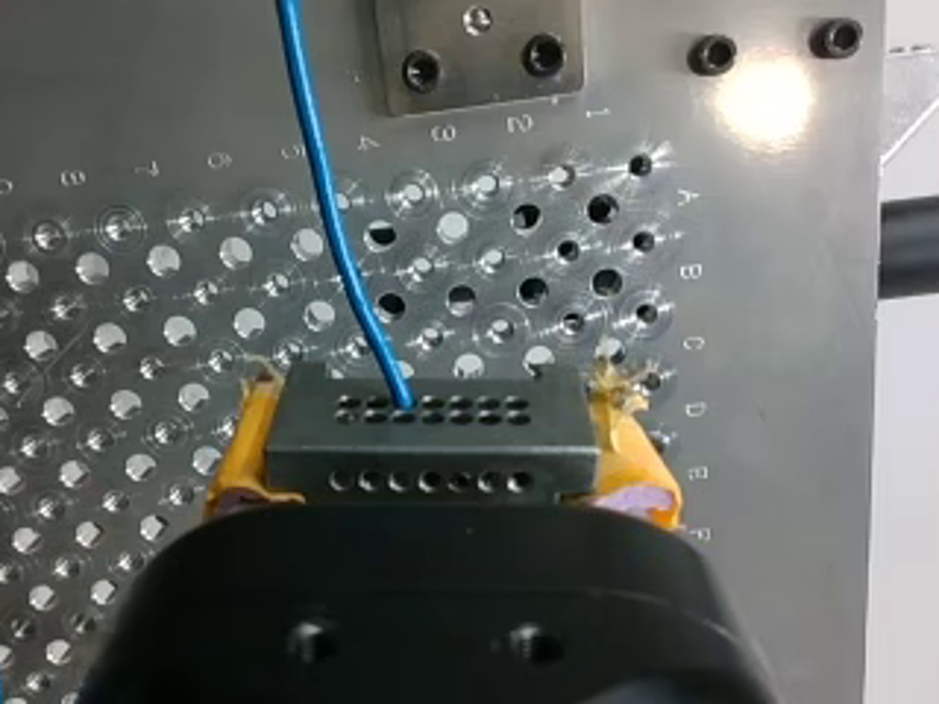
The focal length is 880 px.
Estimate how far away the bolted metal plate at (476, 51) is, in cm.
22.0
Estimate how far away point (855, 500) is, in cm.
25.9
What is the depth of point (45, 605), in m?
0.280
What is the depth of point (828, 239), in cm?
23.6
